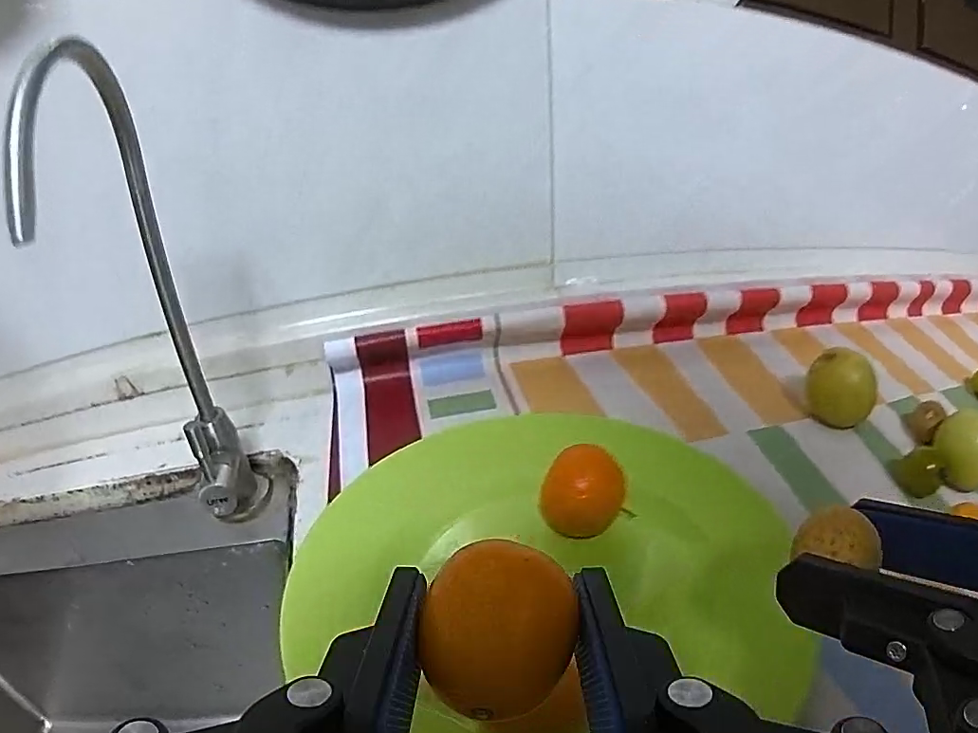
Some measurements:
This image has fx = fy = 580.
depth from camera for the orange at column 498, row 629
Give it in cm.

Approx. 9.6 cm.

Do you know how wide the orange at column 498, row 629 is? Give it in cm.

Approx. 2.8 cm.

